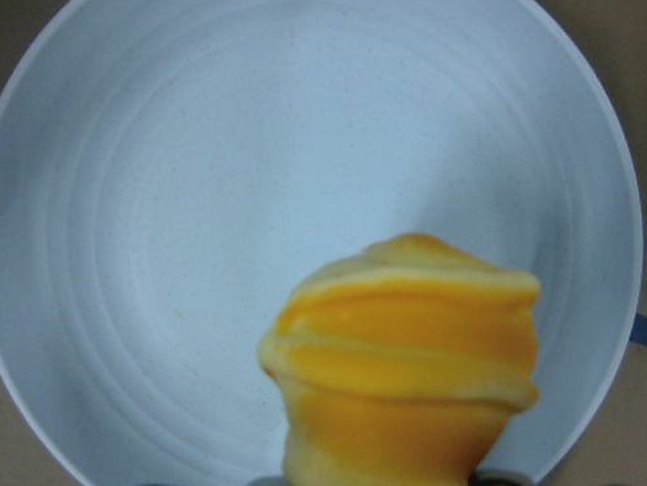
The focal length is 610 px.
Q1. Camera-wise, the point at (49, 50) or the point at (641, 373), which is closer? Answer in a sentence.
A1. Between the point at (49, 50) and the point at (641, 373), the one closer to the camera is the point at (49, 50).

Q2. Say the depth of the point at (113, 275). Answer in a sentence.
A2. The camera is separated from the point at (113, 275) by 20.6 centimeters.

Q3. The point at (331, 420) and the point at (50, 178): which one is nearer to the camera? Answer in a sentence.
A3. Of the two, the point at (331, 420) and the point at (50, 178), the one nearest the camera is the point at (331, 420).

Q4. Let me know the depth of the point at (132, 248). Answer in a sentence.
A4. The distance between the lens and the point at (132, 248) is 20.5 centimeters.

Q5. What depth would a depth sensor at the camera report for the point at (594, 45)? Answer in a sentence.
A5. Relative to the camera, the point at (594, 45) sits at a depth of 19.0 centimeters.

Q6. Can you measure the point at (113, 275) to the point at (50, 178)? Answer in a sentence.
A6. The Euclidean distance from the point at (113, 275) to the point at (50, 178) measures 3.7 centimeters.

